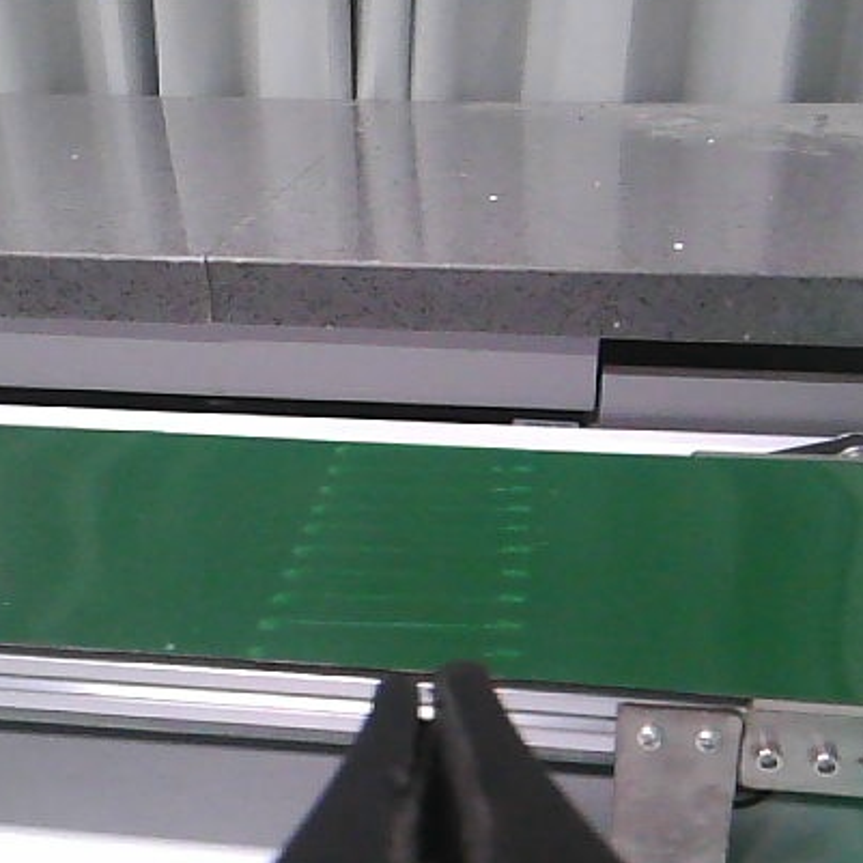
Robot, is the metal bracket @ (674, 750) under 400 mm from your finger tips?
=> Yes
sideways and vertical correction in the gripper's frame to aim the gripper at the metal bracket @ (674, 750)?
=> Right: 67 mm, then down: 109 mm
